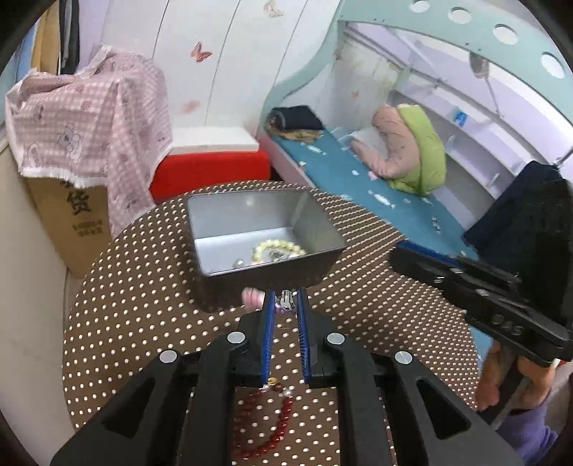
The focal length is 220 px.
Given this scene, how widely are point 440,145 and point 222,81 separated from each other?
1.53 metres

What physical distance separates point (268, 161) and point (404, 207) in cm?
86.7

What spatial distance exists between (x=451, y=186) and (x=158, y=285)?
75.85 inches

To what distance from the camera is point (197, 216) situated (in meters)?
0.22

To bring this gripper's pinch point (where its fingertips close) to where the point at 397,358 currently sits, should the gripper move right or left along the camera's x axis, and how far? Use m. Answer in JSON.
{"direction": "right", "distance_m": 0.040}

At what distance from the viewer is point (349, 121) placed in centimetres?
170.2

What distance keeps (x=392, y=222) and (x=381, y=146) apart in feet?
2.18

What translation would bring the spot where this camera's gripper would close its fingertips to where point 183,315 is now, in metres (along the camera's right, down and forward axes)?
(-0.101, 0.037, 0.058)

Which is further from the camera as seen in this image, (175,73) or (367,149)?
(367,149)

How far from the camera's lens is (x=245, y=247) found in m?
0.27

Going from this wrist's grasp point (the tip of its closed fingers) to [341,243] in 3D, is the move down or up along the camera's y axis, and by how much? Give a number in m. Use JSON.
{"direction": "up", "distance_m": 0.032}

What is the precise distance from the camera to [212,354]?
0.223 ft

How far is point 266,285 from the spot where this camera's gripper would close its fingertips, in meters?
0.07

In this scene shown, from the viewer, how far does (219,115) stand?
123.8 cm

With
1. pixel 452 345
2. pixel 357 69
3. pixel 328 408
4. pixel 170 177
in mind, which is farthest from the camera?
pixel 357 69

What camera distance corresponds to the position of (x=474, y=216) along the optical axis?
1.24 metres

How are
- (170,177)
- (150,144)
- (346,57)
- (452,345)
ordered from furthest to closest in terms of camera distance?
1. (346,57)
2. (170,177)
3. (150,144)
4. (452,345)

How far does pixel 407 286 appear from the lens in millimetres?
303

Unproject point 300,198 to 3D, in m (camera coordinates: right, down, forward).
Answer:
(0.015, -0.052, 0.271)

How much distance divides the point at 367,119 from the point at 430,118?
613mm

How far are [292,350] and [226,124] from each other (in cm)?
149.1

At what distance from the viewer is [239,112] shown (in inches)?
50.61

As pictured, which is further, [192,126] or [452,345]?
[192,126]

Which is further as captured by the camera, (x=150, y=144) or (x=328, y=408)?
(x=150, y=144)

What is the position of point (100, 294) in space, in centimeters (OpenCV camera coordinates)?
(-19.4, 5.5, 16.4)

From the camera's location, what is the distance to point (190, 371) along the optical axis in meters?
0.06

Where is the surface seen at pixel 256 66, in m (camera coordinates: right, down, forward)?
(-0.199, -1.095, 1.069)
